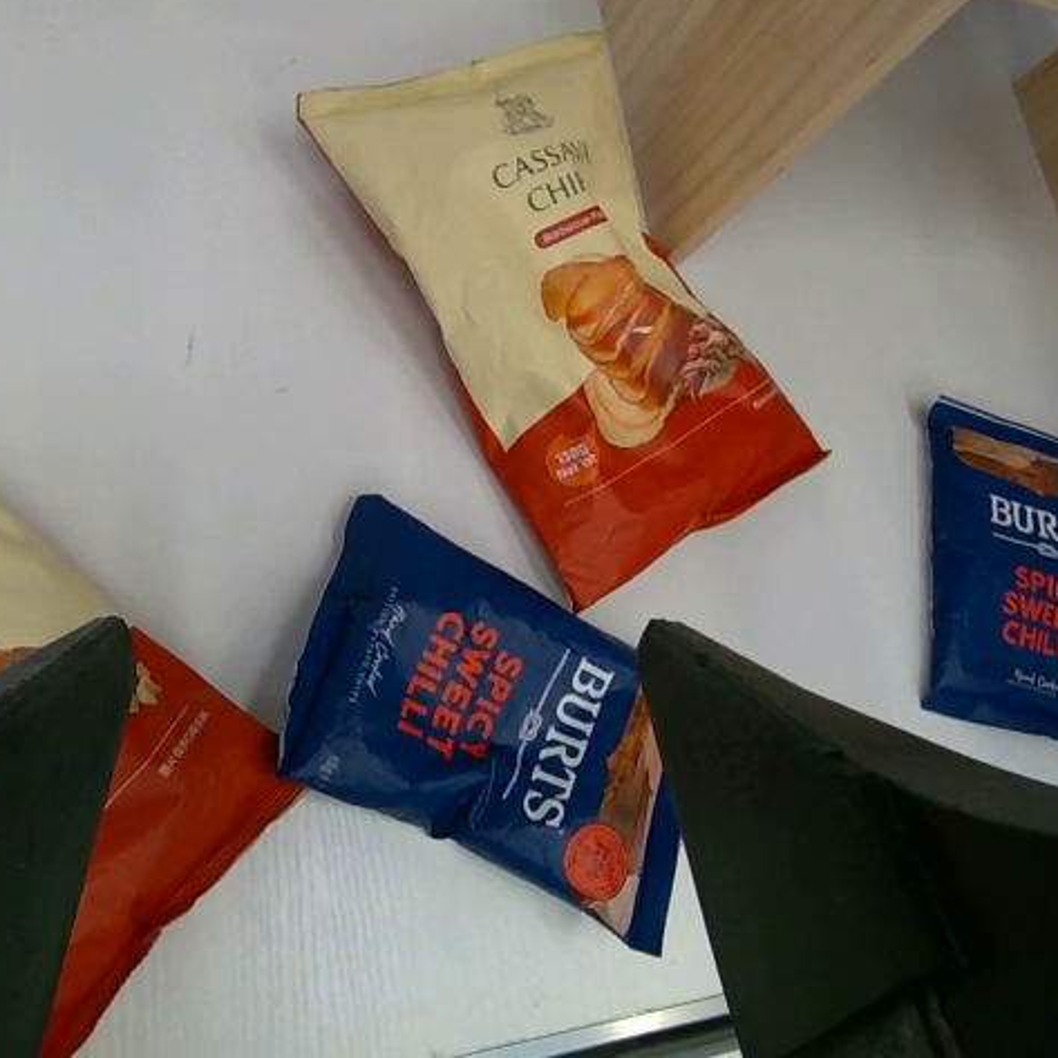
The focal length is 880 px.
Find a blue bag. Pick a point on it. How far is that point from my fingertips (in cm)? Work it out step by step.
Where the fingertips would meet: pixel (392, 642), depth ≈ 14.9 cm
Blue bag: pixel (1018, 497), depth ≈ 52.4 cm
Forward = object depth − fingertip depth = 52.4 − 14.9 = 37.5 cm
Right of the fingertips ≈ 37.6 cm
Down from the fingertips ≈ -3.9 cm
Total distance = √(forward² + right² + down²) = √(37.5² + 37.6² + (-3.9)²) = 53.2 cm
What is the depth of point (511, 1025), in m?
0.368
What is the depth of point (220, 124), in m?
0.449
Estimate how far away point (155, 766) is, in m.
0.314
